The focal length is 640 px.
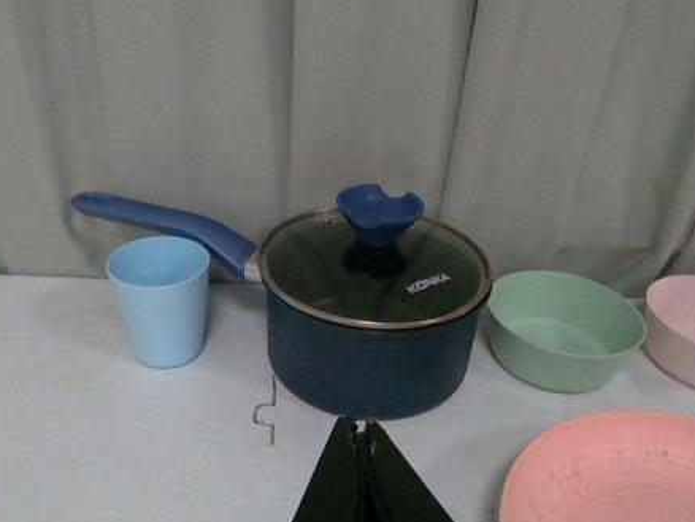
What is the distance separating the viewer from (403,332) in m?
0.409

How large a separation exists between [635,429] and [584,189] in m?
0.210

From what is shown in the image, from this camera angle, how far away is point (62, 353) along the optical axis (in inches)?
19.39

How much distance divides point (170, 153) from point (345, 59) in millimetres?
155

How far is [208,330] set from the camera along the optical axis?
53.4cm

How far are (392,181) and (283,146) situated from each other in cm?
9.5

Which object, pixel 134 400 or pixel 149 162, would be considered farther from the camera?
pixel 149 162

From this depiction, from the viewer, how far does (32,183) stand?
1.679ft

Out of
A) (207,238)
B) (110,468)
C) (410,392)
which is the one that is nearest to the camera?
(110,468)

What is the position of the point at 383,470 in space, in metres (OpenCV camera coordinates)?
(0.005, 0.028, 0.084)

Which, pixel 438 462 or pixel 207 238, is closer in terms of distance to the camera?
pixel 438 462

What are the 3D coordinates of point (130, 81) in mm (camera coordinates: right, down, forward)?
(-162, -134, 465)

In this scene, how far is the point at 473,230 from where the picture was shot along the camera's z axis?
0.557 metres

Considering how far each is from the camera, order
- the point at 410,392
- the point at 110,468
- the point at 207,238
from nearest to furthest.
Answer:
the point at 110,468
the point at 410,392
the point at 207,238

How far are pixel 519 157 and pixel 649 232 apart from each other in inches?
6.00

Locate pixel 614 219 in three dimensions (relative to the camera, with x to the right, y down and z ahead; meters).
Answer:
(0.230, -0.035, 0.572)

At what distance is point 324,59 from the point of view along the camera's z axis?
46.5cm

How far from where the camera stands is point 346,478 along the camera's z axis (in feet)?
0.269

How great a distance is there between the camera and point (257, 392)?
1.557 feet

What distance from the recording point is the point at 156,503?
1.241 ft

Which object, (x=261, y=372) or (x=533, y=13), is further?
(x=261, y=372)

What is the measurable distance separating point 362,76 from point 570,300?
263mm

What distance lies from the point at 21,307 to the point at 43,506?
0.756 feet
